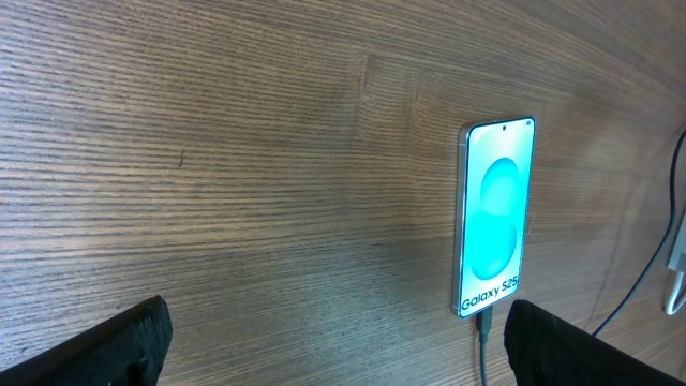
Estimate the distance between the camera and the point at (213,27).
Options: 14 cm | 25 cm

14 cm

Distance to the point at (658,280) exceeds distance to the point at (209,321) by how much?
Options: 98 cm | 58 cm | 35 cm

35 cm

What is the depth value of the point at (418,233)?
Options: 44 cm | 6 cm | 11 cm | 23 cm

23 cm

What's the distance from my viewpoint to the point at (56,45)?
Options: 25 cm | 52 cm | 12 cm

12 cm

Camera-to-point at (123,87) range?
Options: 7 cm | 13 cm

13 cm

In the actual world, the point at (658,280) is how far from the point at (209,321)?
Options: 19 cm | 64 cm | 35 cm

64 cm

